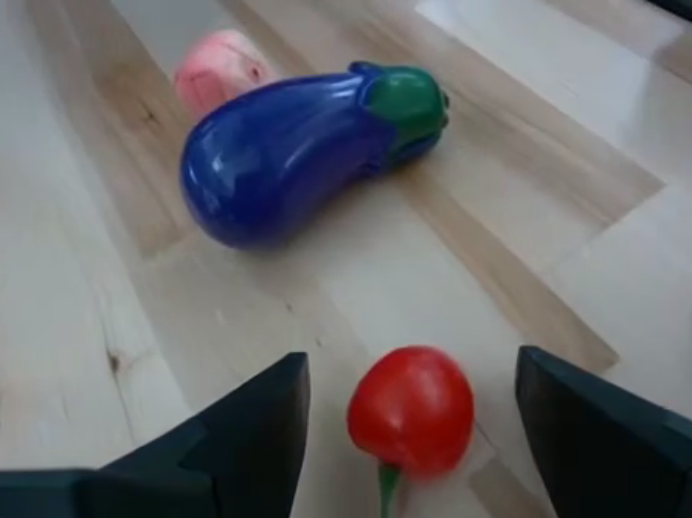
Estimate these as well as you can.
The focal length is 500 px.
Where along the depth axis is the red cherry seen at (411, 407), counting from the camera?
9.7 centimeters.
